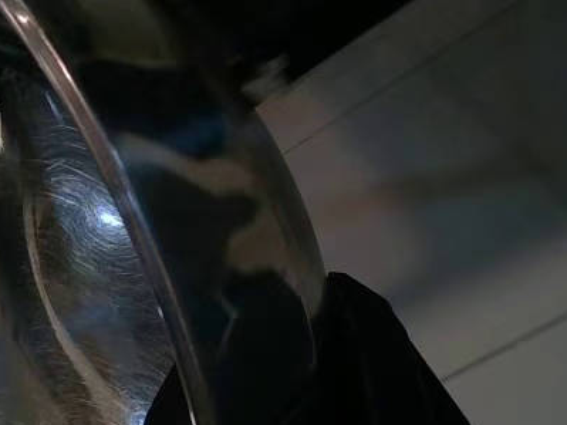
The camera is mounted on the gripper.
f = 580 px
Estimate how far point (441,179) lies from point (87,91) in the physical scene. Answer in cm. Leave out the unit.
94.1
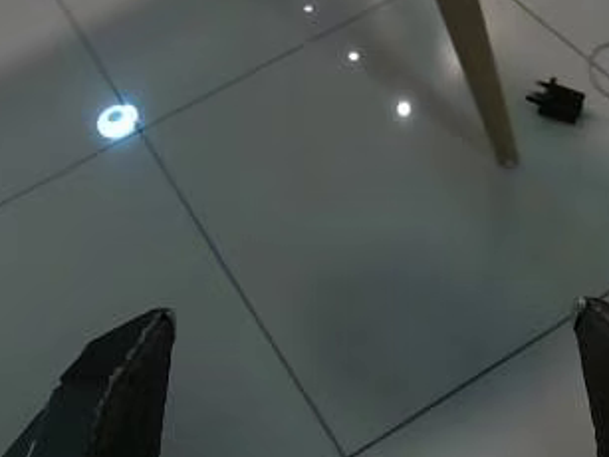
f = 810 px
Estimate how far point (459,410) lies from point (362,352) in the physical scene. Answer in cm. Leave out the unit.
11.7
